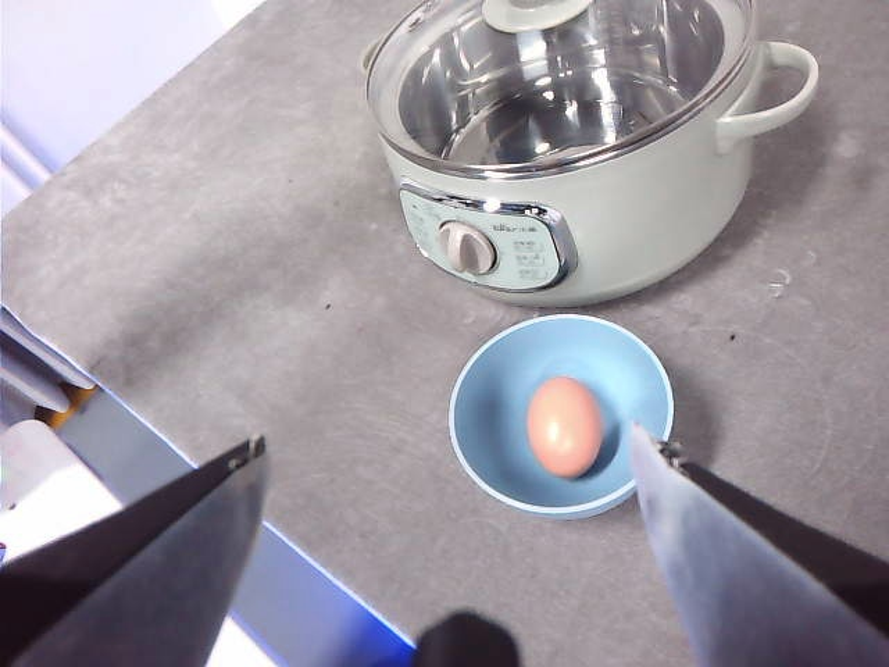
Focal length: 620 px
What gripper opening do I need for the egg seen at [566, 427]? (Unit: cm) Approximately 4cm
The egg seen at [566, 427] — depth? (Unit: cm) Approximately 35cm
